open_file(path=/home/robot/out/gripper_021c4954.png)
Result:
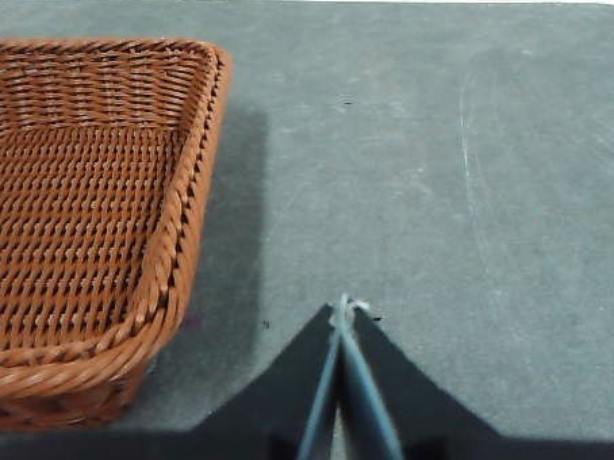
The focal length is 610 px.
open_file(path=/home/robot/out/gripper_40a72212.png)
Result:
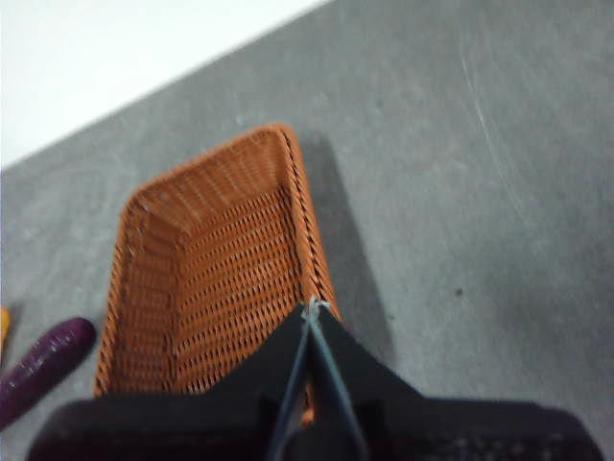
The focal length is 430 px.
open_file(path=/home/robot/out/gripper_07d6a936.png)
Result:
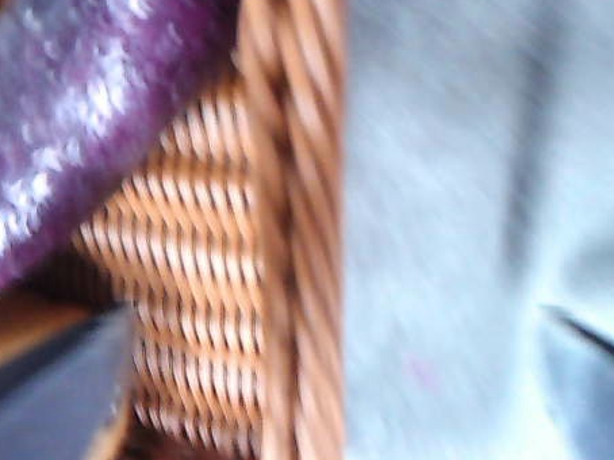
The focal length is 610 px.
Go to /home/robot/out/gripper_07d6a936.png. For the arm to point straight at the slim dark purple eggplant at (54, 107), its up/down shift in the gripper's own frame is 2 inches up.
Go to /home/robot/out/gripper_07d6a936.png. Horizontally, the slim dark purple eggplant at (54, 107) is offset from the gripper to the left.
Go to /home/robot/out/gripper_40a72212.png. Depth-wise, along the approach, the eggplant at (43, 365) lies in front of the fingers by 9 inches.
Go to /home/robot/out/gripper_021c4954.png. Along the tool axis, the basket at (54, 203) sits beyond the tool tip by 8 inches.
